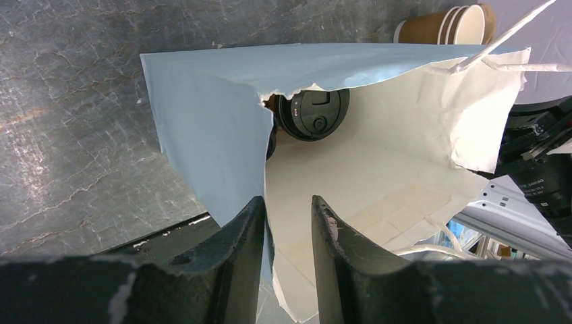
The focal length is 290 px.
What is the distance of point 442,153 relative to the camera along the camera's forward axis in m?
0.27

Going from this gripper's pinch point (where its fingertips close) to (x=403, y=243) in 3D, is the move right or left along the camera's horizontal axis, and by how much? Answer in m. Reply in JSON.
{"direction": "right", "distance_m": 0.081}

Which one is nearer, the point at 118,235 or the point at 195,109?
the point at 195,109

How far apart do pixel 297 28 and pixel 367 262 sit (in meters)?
0.39

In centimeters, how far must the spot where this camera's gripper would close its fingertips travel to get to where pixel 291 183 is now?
14.5

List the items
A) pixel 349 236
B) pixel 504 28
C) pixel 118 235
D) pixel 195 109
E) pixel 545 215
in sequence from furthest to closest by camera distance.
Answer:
pixel 504 28 > pixel 118 235 > pixel 545 215 > pixel 195 109 > pixel 349 236

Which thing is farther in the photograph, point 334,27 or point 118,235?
point 334,27

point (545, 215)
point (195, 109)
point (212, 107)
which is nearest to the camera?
point (212, 107)

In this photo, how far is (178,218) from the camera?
0.38 meters

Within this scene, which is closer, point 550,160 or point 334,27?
point 550,160

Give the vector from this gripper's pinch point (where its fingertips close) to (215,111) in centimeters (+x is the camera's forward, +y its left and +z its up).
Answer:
(0.5, 3.8, 4.6)

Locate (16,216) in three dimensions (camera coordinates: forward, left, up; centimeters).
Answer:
(27.8, 26.4, -5.1)

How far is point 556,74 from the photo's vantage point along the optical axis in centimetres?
60.7

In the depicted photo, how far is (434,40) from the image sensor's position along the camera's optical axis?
0.45 metres

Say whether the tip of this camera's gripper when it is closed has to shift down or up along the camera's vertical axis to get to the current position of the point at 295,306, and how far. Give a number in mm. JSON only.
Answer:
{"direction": "down", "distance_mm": 56}

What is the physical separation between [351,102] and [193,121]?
206mm

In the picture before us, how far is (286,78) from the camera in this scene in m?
0.13

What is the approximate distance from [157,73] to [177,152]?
70 mm

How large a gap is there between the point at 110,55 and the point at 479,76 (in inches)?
13.02

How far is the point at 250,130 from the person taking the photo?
0.13 metres

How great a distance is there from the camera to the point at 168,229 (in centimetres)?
37.6

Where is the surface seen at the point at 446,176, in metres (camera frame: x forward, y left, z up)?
(0.264, -0.142, -0.012)

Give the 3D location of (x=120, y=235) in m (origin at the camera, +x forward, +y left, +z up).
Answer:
(0.341, 0.201, -0.085)

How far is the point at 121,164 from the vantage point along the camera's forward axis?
31.8 cm

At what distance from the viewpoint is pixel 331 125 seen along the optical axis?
0.33 metres

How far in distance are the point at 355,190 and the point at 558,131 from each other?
0.577 ft

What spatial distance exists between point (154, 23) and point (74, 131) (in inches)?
5.30
